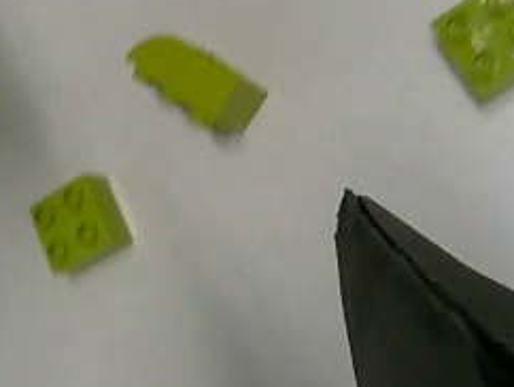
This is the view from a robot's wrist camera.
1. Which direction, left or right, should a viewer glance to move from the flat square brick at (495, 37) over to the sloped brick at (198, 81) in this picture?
left
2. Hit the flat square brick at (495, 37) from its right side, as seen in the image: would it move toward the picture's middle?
yes
